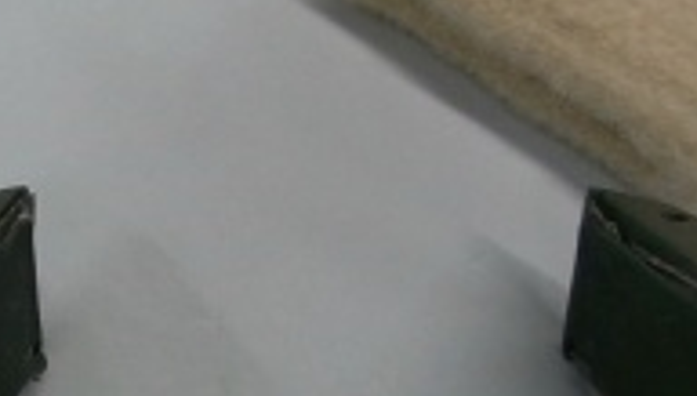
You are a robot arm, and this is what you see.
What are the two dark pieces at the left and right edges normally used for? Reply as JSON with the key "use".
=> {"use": "gripping and holding objects"}
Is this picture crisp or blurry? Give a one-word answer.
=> Blurry
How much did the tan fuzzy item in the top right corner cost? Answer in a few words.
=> Can't tell from the photo.
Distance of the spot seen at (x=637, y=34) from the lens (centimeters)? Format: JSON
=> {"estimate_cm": 11.9}
